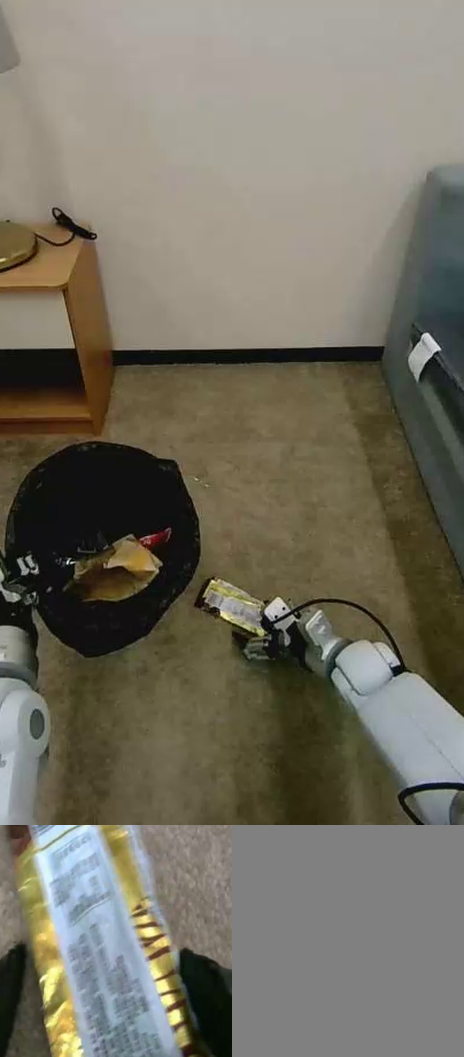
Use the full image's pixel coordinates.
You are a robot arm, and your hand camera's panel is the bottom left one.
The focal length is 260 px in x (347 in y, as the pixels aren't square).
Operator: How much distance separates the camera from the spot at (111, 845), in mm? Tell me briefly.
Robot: It's about 144 millimetres away.
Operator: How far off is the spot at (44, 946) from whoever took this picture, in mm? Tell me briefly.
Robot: Its depth is about 126 millimetres.
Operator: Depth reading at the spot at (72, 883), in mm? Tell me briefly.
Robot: I'd estimate 136 millimetres.
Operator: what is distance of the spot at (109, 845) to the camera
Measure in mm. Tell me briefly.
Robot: Looks like 144 millimetres.
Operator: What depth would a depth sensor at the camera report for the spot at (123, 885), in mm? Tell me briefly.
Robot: It's 135 millimetres away.
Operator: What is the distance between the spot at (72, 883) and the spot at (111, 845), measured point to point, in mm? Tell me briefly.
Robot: ~27 millimetres
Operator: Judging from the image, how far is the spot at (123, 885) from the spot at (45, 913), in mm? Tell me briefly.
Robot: approx 41 millimetres
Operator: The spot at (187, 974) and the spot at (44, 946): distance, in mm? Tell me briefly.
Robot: Close to 68 millimetres.
